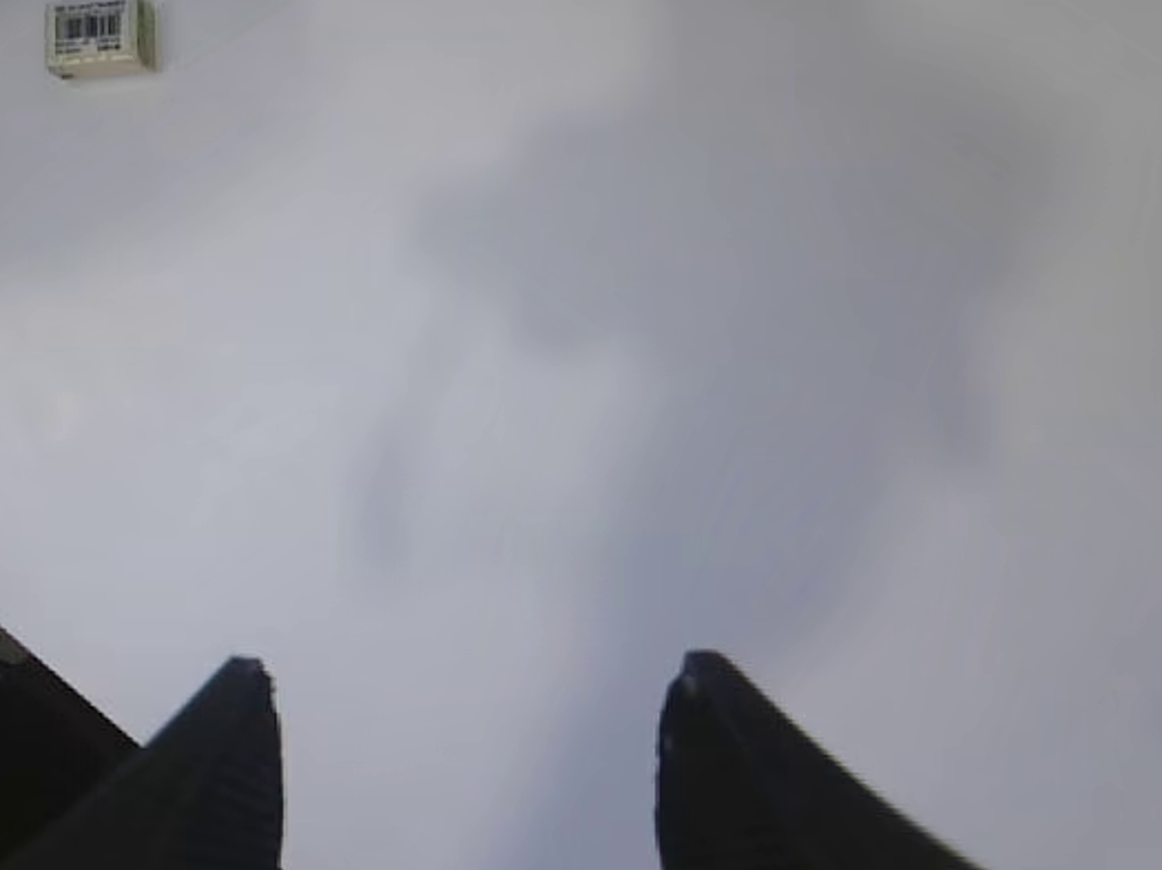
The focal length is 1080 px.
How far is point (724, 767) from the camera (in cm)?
9.4
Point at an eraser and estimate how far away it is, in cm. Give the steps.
Pixel: (100, 34)
Opposite edges: (45, 44), (159, 29)
Span in the image = sqrt((159 - 45)**2 + (44 - 29)**2) = 115 px
Real span ~ 3.6 cm
Depth = focal length * real span / span in the image = 1080 * 3.6 / 115 = 33.8 cm
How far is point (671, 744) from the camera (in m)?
0.11
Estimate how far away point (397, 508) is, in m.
0.34
